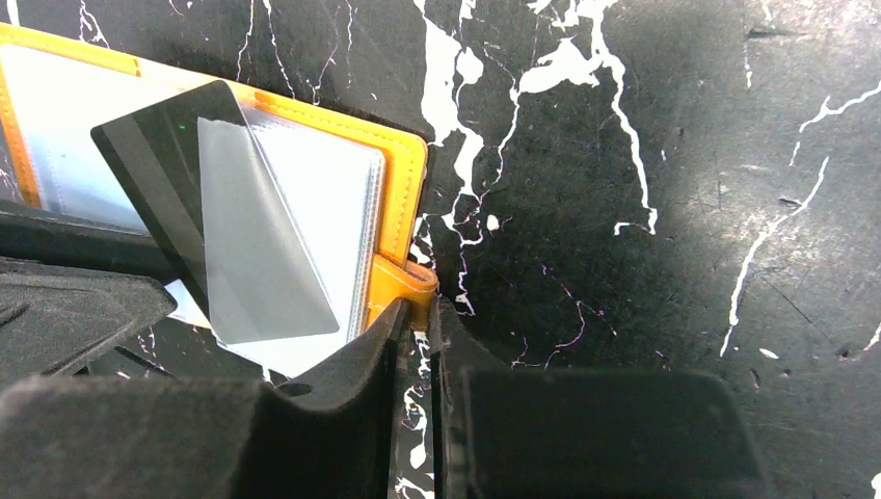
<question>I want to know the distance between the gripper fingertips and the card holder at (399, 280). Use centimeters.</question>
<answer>1.2 cm</answer>
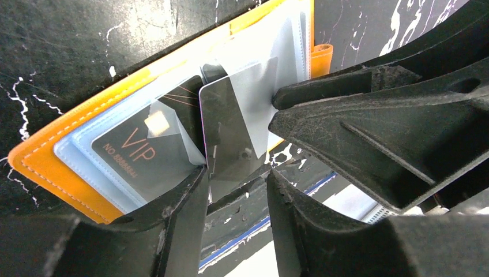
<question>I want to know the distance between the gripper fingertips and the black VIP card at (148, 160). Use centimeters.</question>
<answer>5.1 cm</answer>
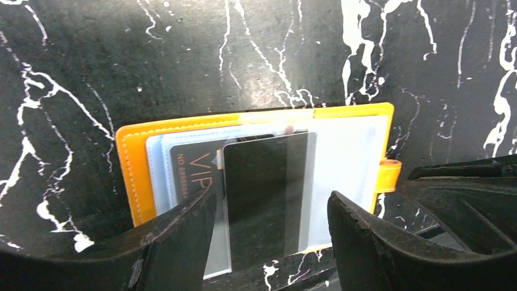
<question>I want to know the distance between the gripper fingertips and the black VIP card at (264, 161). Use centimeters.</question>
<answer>2.0 cm</answer>
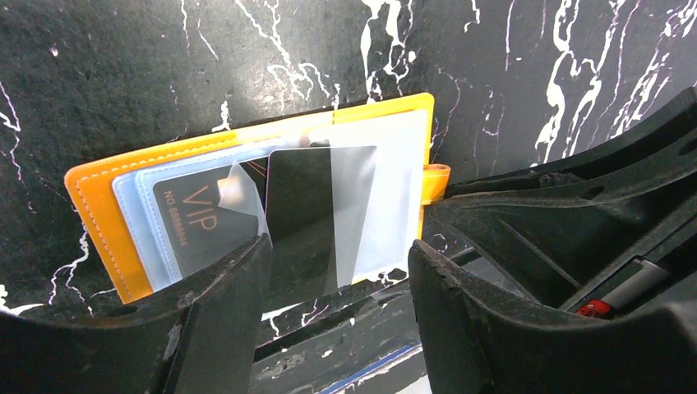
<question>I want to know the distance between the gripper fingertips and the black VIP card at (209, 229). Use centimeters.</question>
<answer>5.2 cm</answer>
